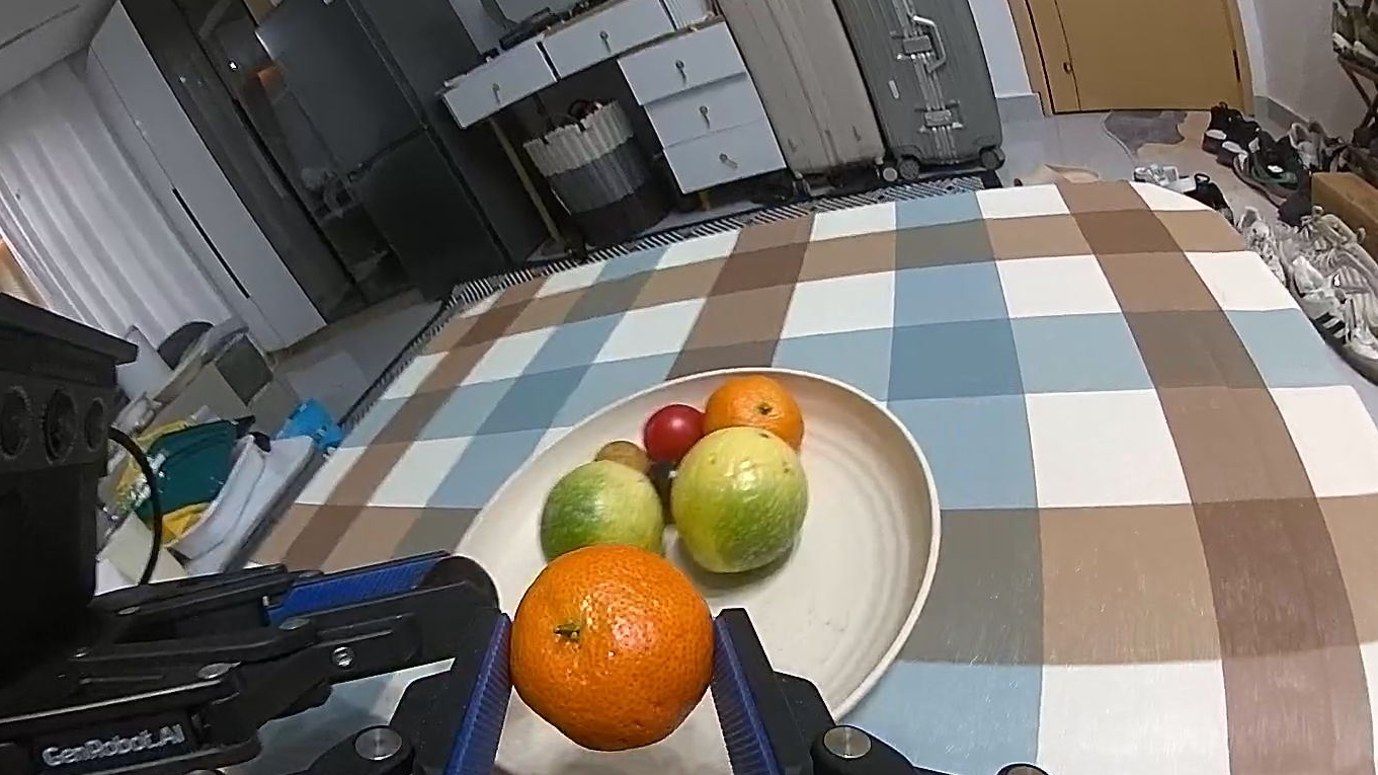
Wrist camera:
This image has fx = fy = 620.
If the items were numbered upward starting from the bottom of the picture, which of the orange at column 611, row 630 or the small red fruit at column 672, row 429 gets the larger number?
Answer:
The small red fruit
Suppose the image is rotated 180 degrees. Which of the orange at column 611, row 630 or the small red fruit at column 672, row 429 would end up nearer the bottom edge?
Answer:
The small red fruit
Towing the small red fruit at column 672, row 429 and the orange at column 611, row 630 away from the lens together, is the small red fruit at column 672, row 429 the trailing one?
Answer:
No
